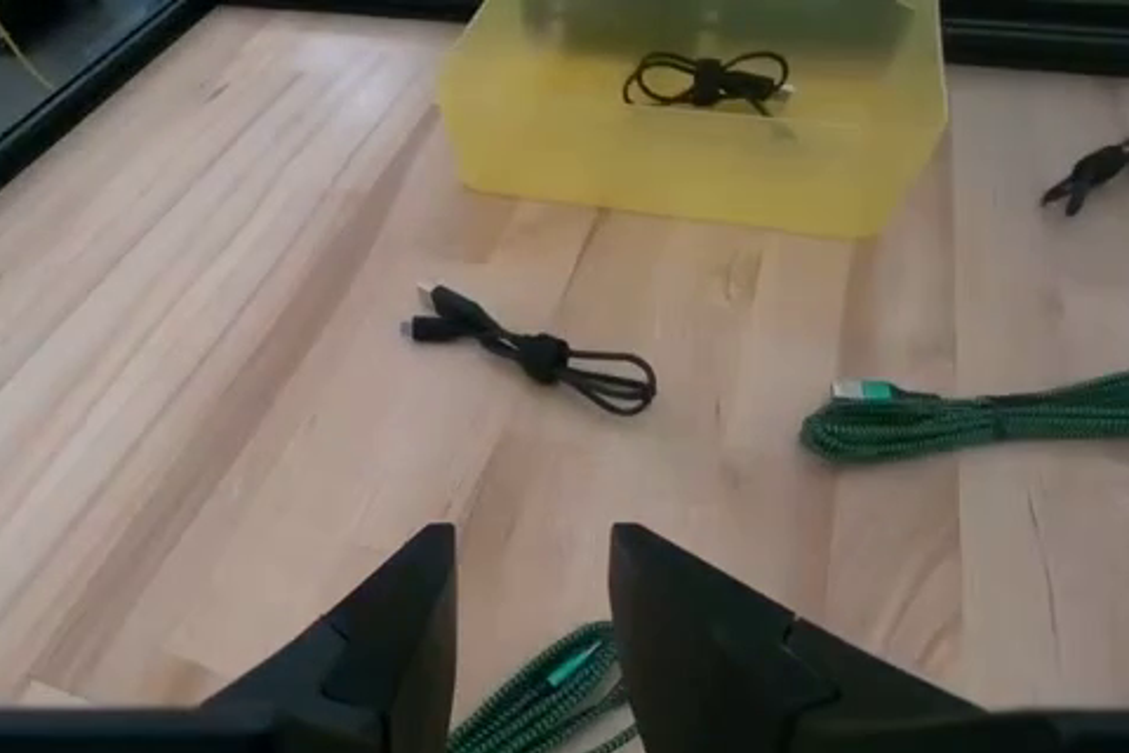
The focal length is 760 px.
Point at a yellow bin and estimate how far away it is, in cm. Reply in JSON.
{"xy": [810, 168], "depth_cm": 37.8}
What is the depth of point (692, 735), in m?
0.078
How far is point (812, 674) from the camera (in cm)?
6.4
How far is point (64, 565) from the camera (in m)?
0.319
